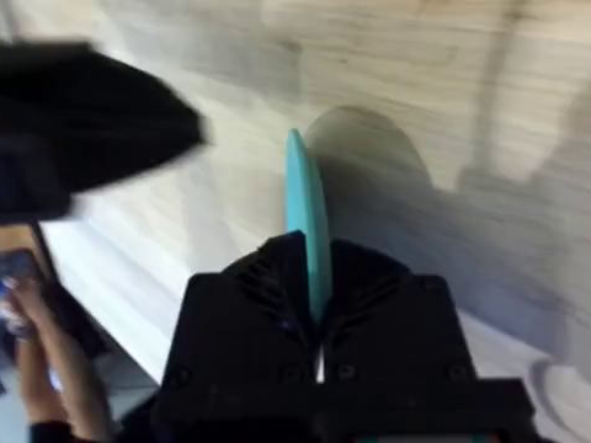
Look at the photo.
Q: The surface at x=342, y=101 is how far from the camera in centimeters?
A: 20.4 cm.
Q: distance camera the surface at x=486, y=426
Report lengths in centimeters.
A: 9.6 cm.
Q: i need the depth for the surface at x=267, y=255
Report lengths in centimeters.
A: 16.5 cm.
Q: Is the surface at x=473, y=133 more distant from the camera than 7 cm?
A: Yes.
